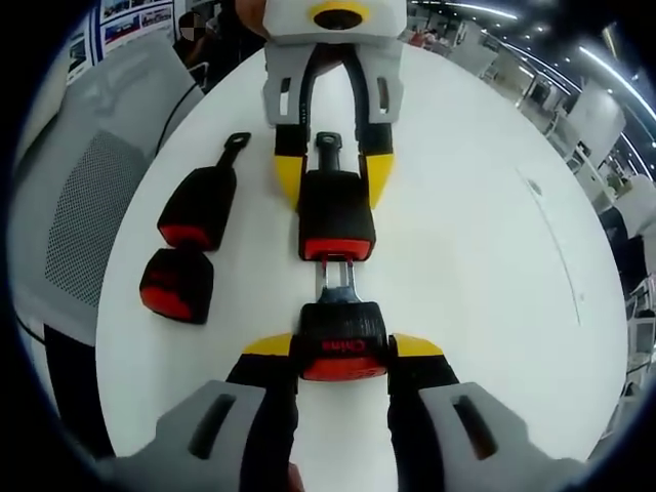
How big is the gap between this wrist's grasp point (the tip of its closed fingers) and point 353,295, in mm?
34

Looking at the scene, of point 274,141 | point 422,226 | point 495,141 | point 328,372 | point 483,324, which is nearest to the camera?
point 328,372

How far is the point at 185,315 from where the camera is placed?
0.106m

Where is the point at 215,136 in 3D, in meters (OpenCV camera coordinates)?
(-0.153, -0.143, 0.226)

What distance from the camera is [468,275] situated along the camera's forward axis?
17.2 cm

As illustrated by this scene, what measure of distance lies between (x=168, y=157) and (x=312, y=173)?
0.683 ft

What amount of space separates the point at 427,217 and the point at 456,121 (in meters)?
0.271

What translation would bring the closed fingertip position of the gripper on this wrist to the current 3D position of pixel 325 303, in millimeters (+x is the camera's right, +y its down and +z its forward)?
(-9, -28, 2)

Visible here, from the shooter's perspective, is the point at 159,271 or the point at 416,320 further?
the point at 416,320

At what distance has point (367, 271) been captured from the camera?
162 millimetres

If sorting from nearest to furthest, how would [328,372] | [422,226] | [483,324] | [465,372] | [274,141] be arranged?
[328,372] < [465,372] < [483,324] < [422,226] < [274,141]

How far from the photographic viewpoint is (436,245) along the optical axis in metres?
0.183

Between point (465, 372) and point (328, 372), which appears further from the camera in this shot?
point (465, 372)

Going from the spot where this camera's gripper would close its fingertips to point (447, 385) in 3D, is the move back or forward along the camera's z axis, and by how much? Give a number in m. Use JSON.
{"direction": "back", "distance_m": 0.066}

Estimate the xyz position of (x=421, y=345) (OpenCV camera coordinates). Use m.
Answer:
(0.042, 0.048, 0.091)

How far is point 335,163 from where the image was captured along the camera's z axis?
190mm

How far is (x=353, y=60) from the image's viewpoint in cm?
10.8

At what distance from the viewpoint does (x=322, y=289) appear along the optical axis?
0.145m

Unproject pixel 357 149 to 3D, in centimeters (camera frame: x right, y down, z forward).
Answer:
(2.6, -11.0, 22.6)

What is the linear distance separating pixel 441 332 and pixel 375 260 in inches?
3.05

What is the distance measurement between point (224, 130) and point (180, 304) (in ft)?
0.774

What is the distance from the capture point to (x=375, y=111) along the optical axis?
12.7 cm

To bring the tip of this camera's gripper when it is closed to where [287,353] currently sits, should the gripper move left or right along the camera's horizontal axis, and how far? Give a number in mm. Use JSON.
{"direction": "left", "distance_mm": 25}

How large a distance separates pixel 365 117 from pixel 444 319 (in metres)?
0.161

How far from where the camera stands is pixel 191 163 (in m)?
0.199

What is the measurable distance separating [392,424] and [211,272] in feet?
0.447

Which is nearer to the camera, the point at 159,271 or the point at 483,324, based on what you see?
the point at 159,271
